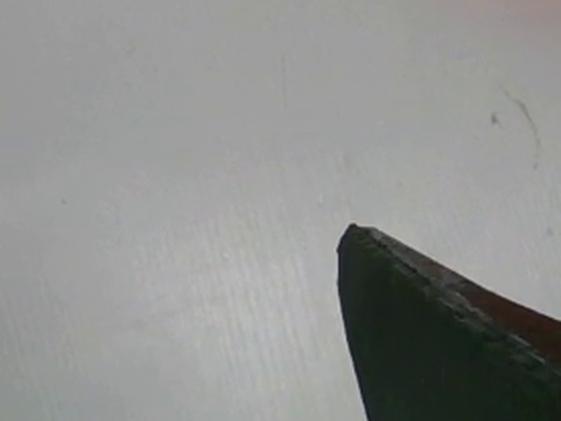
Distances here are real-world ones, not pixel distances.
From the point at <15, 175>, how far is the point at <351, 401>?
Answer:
193 mm
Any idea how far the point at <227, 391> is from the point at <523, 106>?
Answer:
206 mm
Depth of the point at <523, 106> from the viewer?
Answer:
474 mm
